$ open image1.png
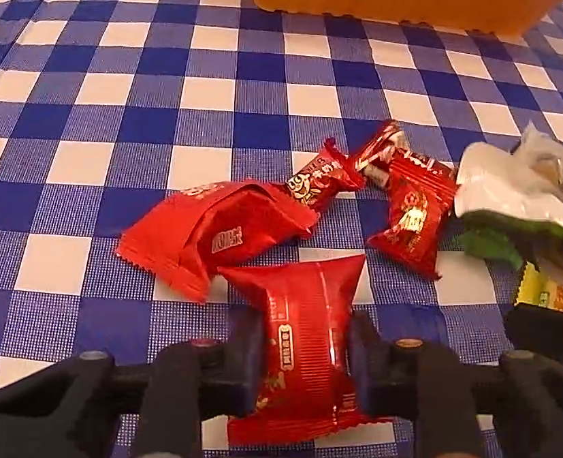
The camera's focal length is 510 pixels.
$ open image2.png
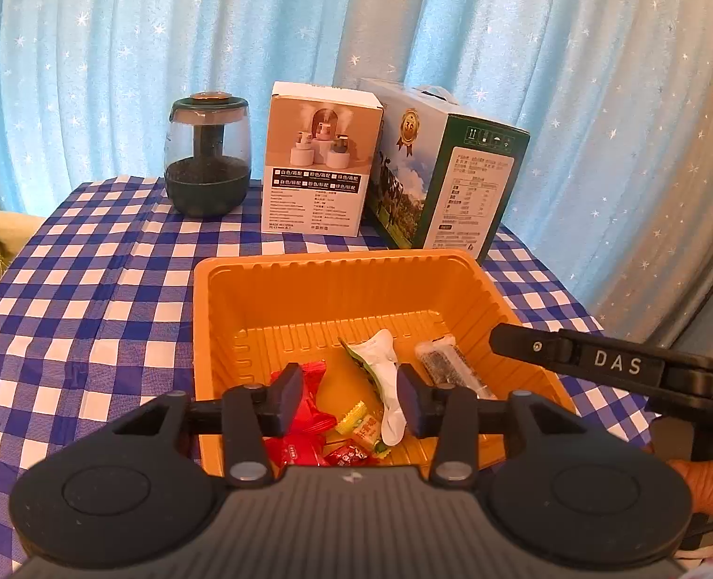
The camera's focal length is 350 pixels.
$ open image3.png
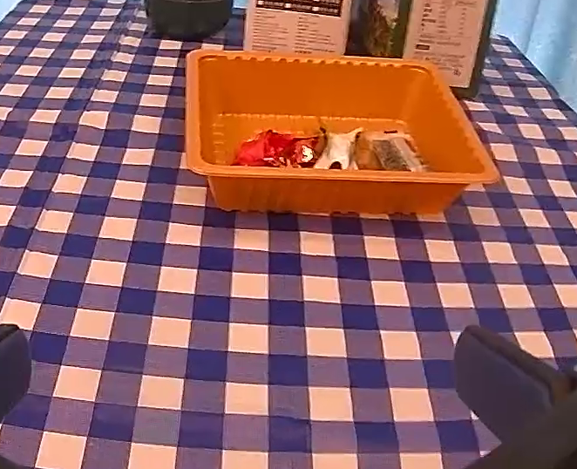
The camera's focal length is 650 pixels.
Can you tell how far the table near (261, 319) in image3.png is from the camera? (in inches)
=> Maybe 19.2 inches.
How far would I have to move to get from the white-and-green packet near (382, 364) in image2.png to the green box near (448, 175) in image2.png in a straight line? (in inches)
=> Best guess: 8.6 inches.
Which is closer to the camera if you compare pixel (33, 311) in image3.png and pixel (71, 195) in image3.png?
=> It looks like pixel (33, 311) in image3.png is nearer.
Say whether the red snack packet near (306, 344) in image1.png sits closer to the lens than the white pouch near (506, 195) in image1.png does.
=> yes
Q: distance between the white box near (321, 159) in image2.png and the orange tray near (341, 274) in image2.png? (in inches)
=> Straight line: 6.8 inches.
